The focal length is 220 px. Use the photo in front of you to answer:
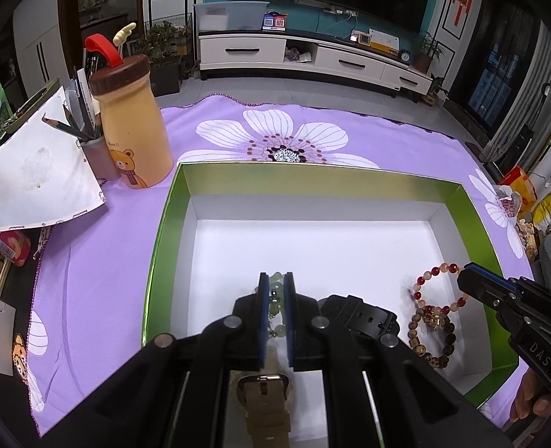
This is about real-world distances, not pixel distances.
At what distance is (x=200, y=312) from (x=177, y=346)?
0.319ft

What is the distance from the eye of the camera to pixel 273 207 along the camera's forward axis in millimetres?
194

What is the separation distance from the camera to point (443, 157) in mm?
341

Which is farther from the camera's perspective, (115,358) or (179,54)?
(179,54)

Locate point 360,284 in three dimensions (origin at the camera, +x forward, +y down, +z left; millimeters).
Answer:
(186, 54, -76)

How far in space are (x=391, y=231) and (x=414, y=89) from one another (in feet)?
7.097

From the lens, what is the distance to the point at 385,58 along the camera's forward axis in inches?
50.12

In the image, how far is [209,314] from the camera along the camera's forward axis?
160 millimetres

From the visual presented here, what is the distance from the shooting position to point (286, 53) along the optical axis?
1.300 m

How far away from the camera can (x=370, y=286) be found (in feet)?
0.610

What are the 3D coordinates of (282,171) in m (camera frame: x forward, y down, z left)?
(0.160, -0.038, -0.005)

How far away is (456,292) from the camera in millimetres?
179

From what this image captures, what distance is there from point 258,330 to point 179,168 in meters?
0.118

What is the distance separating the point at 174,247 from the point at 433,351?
0.245m

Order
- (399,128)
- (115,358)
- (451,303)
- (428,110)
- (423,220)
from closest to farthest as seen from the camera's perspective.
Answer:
(115,358) < (451,303) < (423,220) < (399,128) < (428,110)

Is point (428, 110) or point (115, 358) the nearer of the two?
point (115, 358)

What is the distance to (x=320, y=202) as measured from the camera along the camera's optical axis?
0.632 feet
